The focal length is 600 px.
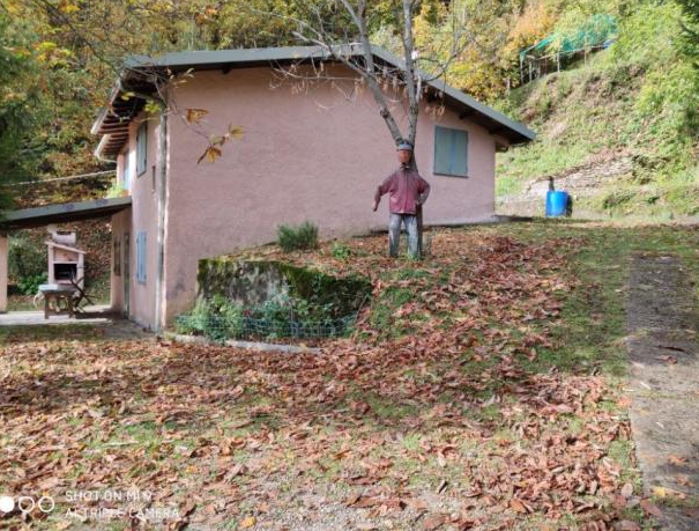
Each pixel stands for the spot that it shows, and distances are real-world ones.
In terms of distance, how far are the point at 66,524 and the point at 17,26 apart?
10270mm

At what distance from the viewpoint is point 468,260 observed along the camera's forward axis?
10.3 m

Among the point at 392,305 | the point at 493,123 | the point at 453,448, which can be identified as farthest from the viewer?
the point at 493,123

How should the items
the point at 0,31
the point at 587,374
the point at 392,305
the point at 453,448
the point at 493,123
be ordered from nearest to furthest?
the point at 453,448
the point at 587,374
the point at 392,305
the point at 0,31
the point at 493,123

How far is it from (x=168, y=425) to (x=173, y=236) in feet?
22.1

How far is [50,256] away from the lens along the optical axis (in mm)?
19973

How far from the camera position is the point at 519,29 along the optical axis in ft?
101

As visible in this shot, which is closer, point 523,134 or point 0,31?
point 0,31

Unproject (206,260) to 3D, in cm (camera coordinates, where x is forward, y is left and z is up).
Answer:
(1101, 262, 8)

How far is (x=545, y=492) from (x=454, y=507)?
0.63 metres

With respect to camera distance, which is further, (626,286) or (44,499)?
(626,286)

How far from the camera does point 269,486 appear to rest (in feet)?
14.2

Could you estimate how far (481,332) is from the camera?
24.4 feet

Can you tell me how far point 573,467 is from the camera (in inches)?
169

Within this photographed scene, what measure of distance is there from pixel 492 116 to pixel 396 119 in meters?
2.61

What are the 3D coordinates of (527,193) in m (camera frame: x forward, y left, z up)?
(24.99, -7.37, 2.97)

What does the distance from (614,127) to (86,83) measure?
2159 cm

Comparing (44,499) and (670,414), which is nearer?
(44,499)

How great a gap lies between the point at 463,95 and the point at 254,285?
7773 millimetres

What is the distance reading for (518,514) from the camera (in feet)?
12.4

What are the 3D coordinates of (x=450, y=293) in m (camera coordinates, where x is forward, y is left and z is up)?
(8.74, -1.45, -0.40)

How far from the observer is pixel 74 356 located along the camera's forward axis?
9.26 metres

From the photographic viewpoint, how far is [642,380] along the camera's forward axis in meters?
5.77
